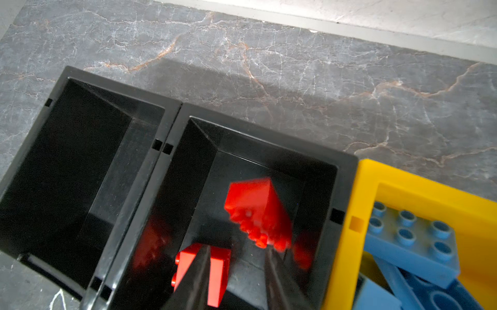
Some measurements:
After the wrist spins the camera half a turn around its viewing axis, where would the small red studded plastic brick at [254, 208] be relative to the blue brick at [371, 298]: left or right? Right
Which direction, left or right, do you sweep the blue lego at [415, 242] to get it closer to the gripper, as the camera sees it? Left
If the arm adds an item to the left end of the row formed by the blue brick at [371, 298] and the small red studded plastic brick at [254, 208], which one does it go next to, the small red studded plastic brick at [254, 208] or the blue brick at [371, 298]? The small red studded plastic brick
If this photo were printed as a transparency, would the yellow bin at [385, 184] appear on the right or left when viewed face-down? Left
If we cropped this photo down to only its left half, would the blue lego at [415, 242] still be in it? No
